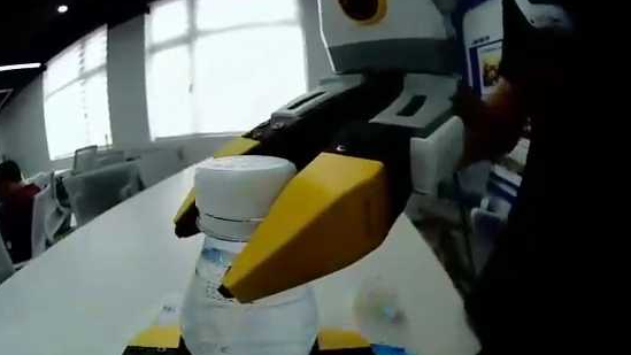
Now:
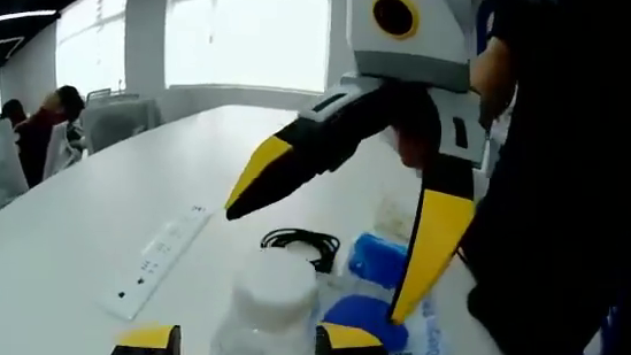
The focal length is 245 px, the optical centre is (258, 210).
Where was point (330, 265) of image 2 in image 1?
out of view
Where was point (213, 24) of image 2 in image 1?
[191, 72]
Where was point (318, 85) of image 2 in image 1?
hidden
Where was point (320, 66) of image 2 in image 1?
hidden
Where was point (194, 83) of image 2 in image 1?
[179, 135]
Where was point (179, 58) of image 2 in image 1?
[162, 109]
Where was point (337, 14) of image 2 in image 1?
[313, 48]
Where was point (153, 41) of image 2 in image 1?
[135, 94]
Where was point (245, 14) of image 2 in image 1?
[222, 59]
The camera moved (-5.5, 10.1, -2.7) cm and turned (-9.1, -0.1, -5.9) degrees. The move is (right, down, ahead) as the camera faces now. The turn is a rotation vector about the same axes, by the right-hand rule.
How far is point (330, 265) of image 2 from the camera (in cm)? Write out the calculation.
Same point in image 1: out of view, so can't triangulate
Estimated depth ≈ 33.5 cm
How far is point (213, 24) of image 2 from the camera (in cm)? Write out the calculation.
Same point in image 1: (191, 72)
Lens distortion: too large to triangulate
Estimated depth ≈ 205.6 cm
